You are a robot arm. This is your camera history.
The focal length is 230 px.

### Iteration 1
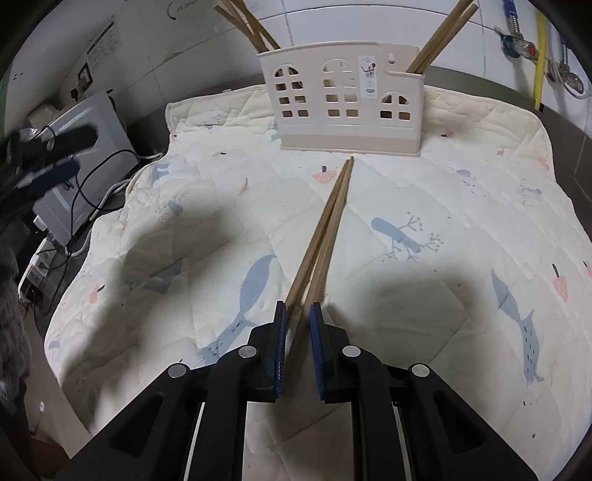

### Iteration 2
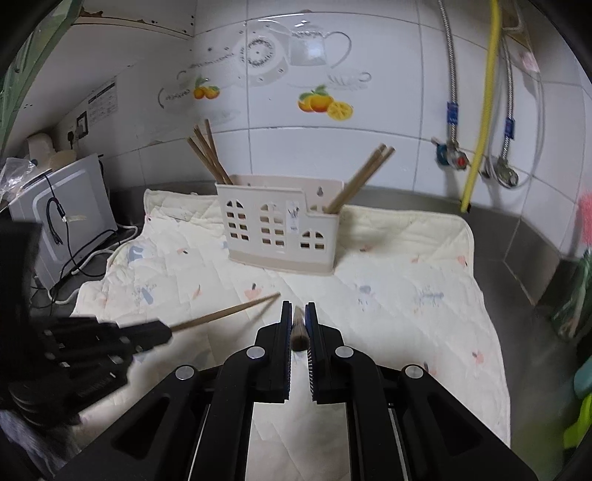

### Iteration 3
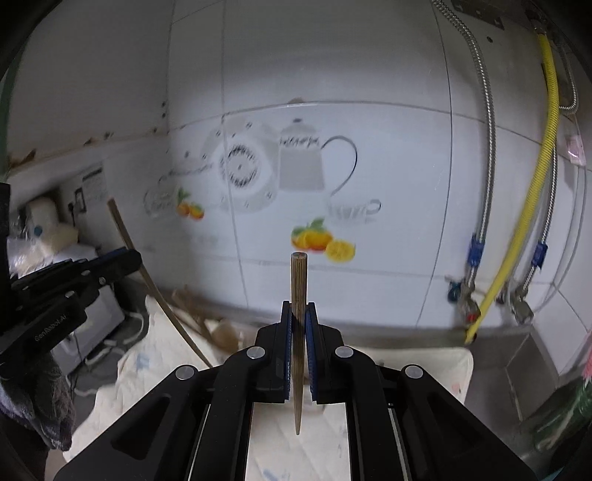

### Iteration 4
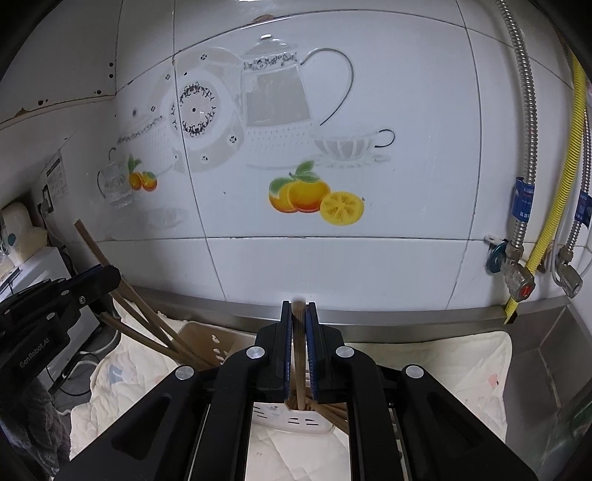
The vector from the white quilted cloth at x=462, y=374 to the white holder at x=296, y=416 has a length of 26.5 cm.
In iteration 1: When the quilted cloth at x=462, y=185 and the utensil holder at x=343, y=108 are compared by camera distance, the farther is the utensil holder.
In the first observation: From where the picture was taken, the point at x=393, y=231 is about 16.9 cm away.
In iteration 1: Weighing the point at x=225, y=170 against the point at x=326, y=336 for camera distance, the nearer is the point at x=326, y=336.
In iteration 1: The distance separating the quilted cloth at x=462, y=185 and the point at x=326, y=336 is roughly 22.6 cm.
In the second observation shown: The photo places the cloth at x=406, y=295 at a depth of 32.3 cm.
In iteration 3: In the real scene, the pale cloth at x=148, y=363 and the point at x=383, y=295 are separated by 53.0 cm, point to point.
